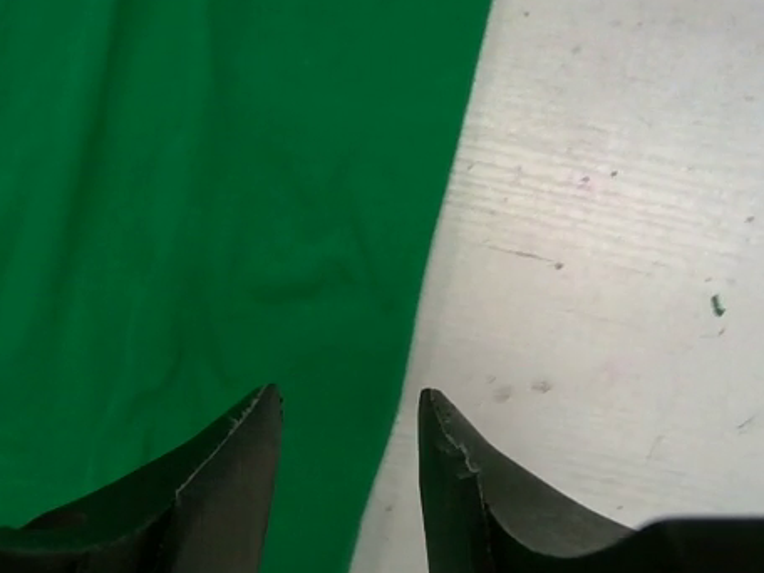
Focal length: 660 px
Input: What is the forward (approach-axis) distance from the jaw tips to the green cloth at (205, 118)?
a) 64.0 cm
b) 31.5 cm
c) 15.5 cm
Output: c
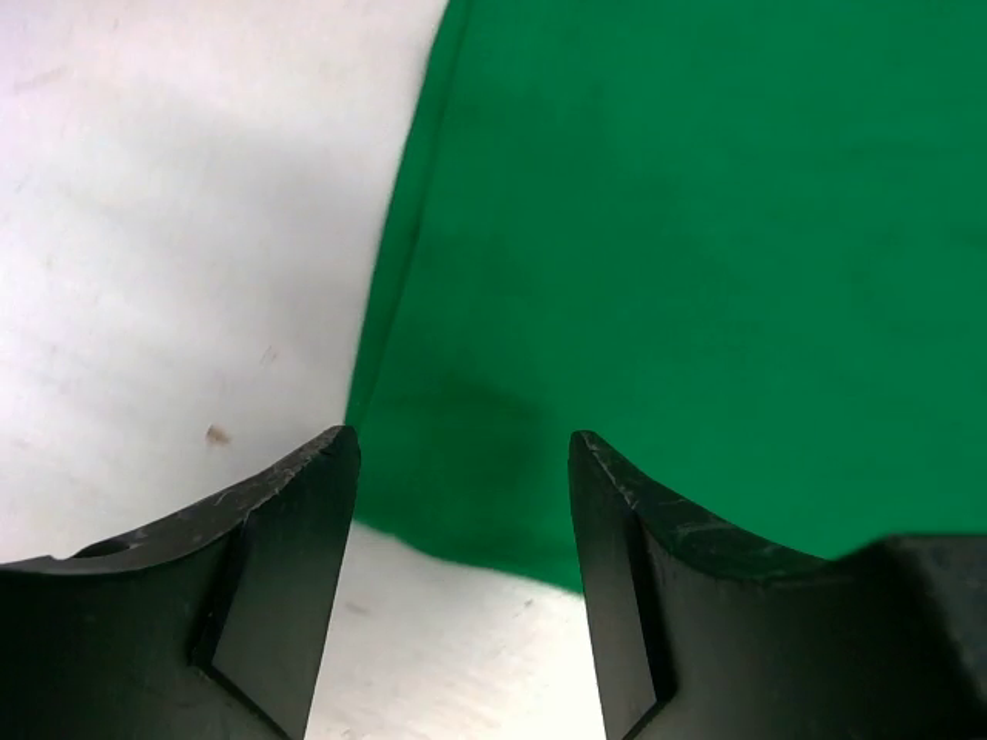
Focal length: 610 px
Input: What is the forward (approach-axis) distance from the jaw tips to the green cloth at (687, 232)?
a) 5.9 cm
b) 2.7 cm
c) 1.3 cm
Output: a
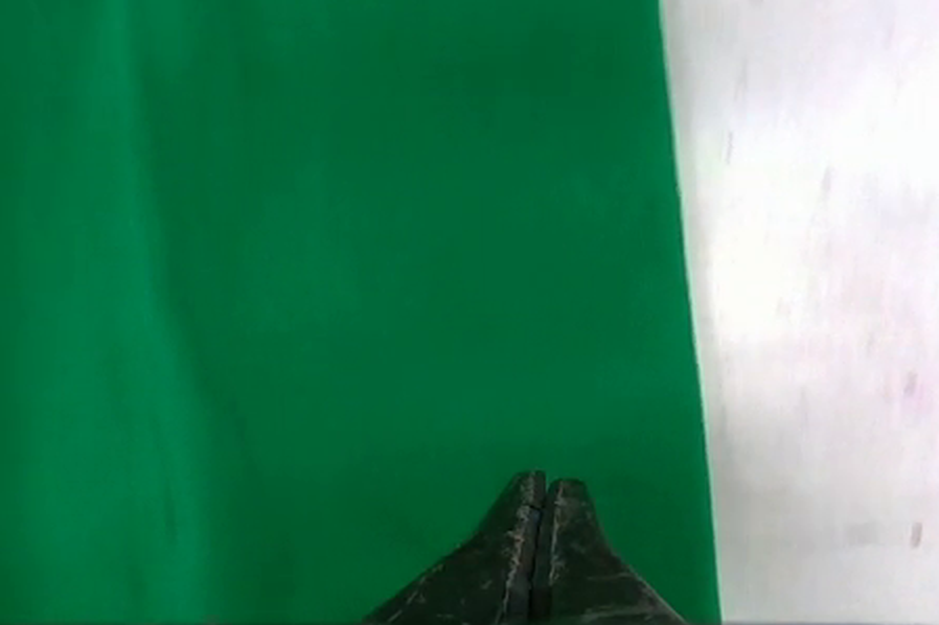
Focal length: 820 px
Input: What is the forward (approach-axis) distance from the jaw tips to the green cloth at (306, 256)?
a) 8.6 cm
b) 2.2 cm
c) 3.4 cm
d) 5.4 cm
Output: d
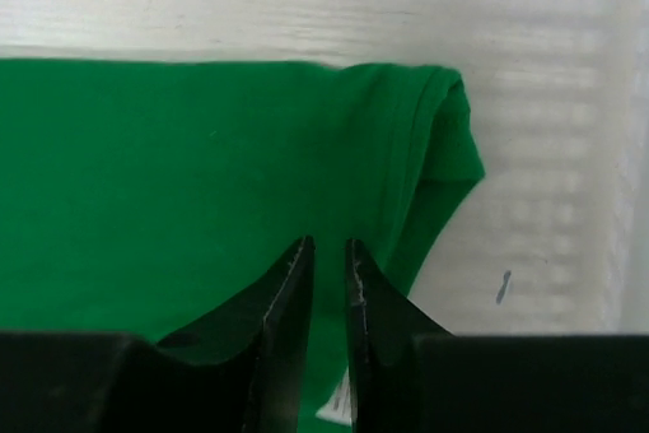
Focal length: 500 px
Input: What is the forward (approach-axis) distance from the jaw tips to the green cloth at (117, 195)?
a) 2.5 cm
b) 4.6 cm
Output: a
